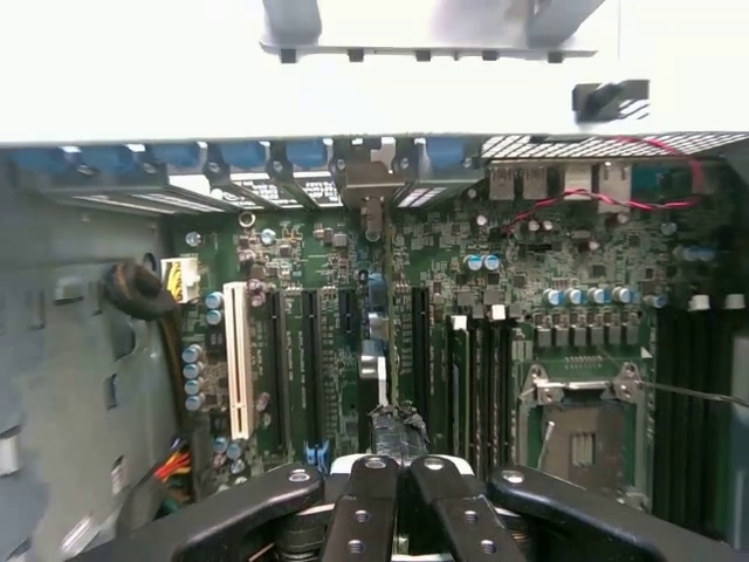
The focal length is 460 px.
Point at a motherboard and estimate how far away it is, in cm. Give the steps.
Location: (500, 310)
Edge pixels: (184, 337), (658, 337)
Size in the image = 658 - 184 = 474 px
Physical size ~ 27.4 cm
Distance = focal length * physical size / size in the image = 460 * 27.4 / 474 = 26.6 cm
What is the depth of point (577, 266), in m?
0.263
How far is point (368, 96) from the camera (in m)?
0.107
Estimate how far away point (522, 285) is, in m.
0.262
